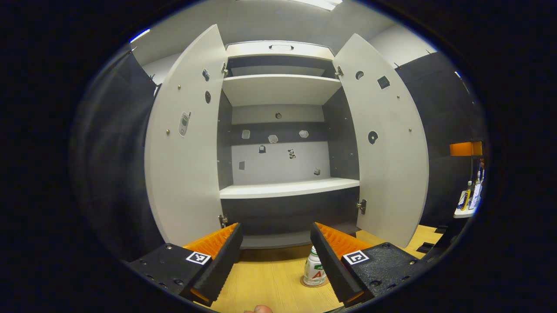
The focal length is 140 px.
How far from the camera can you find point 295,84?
1.615 ft

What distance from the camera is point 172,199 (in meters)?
0.16

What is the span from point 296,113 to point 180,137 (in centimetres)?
62.0

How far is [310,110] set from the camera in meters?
0.71

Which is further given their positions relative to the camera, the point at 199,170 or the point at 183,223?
the point at 199,170

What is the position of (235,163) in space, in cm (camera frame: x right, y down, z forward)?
(-20.6, 2.5, 65.7)

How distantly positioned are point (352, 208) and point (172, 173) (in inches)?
22.38

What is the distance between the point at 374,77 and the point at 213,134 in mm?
508

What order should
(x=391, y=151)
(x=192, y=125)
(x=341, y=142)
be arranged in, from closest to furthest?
1. (x=192, y=125)
2. (x=391, y=151)
3. (x=341, y=142)

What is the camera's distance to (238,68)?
52.1 cm

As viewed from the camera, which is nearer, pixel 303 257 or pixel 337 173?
pixel 303 257

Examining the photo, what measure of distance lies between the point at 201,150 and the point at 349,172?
20.55 inches

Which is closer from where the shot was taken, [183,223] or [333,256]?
[333,256]

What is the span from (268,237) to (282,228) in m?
0.09

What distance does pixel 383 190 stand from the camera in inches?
11.70

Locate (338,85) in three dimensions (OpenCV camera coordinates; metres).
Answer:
(0.262, -0.356, 0.481)

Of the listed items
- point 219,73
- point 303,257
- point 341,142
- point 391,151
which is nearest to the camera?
point 391,151

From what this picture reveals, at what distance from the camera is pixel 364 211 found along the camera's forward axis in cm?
37.2

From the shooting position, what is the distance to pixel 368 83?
29.9 centimetres

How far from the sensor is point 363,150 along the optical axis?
1.289 ft

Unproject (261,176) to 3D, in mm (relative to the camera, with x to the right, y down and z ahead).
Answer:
(-80, 97, 666)

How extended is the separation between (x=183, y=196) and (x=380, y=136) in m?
0.48

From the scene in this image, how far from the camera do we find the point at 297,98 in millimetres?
626
